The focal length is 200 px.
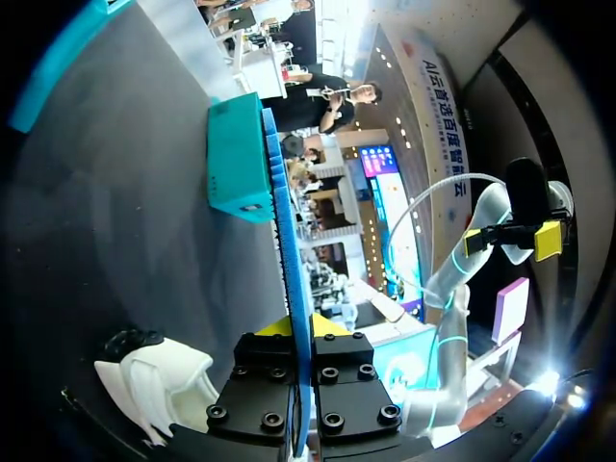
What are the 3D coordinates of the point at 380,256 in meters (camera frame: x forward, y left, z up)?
(6.642, -2.541, -0.714)

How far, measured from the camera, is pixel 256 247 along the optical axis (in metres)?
0.739

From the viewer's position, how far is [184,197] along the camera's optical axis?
1.057ft

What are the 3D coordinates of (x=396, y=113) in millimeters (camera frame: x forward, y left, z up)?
(5908, -3254, 4451)

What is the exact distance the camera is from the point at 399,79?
16.836 ft

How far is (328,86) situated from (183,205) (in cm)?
158.0

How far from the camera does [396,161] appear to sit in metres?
6.709

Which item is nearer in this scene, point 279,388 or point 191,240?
point 279,388

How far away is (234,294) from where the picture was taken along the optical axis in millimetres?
472

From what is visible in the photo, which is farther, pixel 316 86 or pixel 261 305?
pixel 316 86

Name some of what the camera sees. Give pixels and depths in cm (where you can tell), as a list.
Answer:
- insole (290, 232): 8.1 cm
- shoe (155, 380)

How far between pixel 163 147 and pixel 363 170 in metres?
7.312

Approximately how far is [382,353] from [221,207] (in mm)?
1568

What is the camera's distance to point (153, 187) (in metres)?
0.237

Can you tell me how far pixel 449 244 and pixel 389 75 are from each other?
20.334 feet

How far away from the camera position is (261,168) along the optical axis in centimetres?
41.1

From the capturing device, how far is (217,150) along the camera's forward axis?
423 millimetres

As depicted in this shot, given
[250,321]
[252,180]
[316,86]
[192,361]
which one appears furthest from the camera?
[316,86]
